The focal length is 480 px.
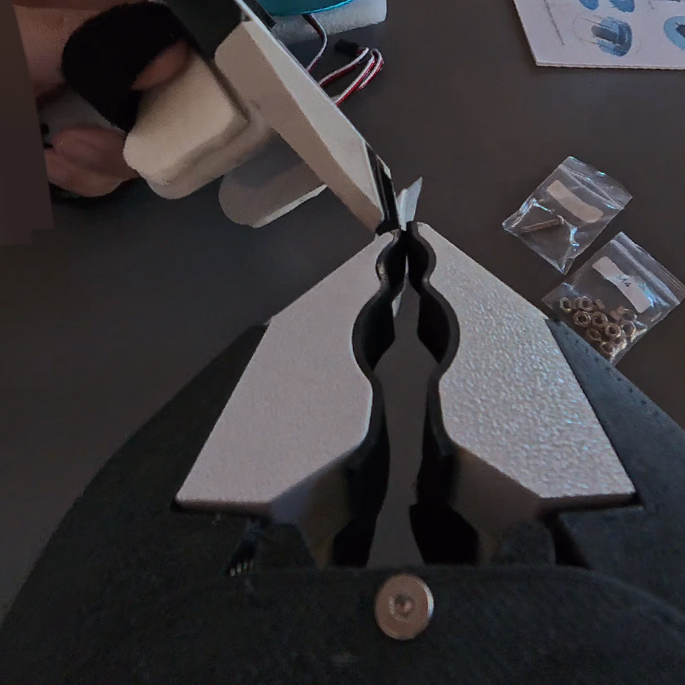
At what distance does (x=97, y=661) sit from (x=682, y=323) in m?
0.230

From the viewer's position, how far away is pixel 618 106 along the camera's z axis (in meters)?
0.243

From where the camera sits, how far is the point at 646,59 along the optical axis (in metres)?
0.256

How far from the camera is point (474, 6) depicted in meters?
0.271

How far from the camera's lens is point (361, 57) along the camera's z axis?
0.240m

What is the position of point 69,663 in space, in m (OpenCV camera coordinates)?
(-0.027, 0.032, 0.060)

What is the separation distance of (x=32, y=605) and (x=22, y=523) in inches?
5.29

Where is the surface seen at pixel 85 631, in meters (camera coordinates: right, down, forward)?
(-0.026, 0.030, 0.062)

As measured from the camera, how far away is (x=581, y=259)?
20.8 centimetres

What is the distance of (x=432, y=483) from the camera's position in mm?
178

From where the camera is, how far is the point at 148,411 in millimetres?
191

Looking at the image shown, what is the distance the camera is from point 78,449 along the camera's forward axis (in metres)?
0.187

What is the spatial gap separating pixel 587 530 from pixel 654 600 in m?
0.011

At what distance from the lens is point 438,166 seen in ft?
0.745

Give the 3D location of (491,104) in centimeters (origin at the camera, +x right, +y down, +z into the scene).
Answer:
(8.5, -13.5, 24.2)
